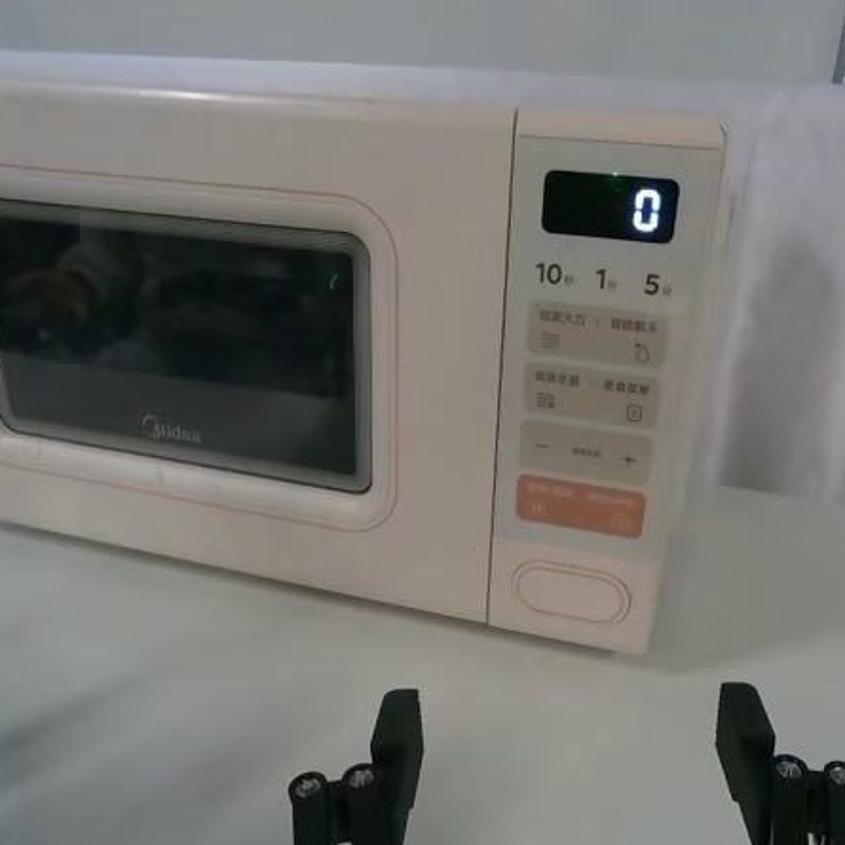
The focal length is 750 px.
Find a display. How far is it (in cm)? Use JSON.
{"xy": [621, 207], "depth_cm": 28.8}
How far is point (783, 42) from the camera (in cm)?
64.7
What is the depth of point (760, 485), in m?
0.671
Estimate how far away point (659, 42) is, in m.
0.671
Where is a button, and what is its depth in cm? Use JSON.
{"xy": [580, 593], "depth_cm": 35.7}
